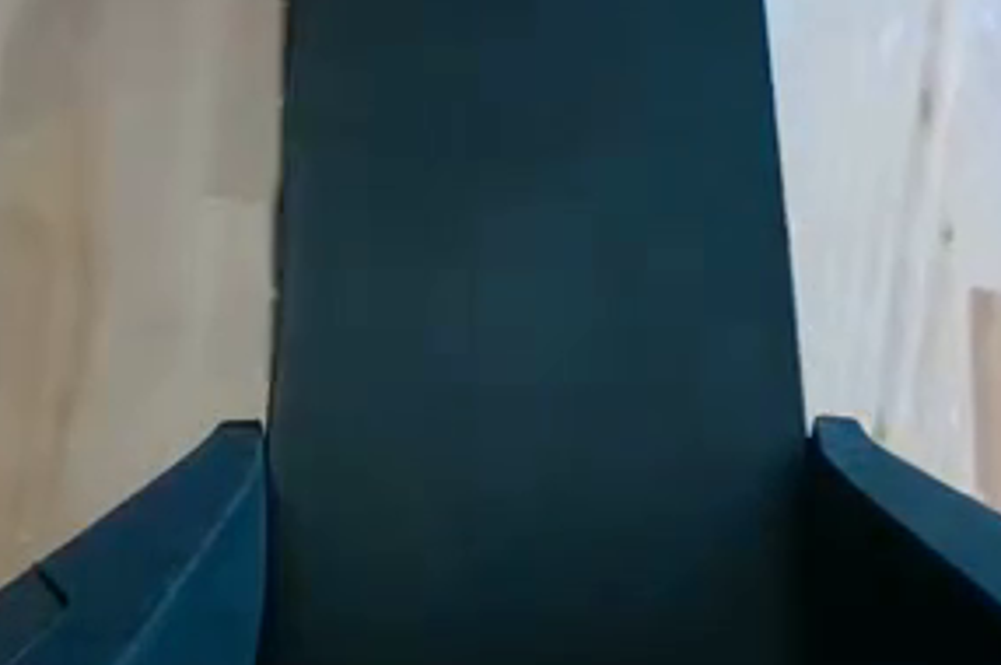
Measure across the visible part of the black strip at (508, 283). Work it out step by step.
True span ≈ 4.5 cm
Edges: (281, 283), (789, 283)
Span in the image = 789 - 281 = 508 px
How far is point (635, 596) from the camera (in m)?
0.090
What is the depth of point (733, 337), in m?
0.098
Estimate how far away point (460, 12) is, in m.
0.109
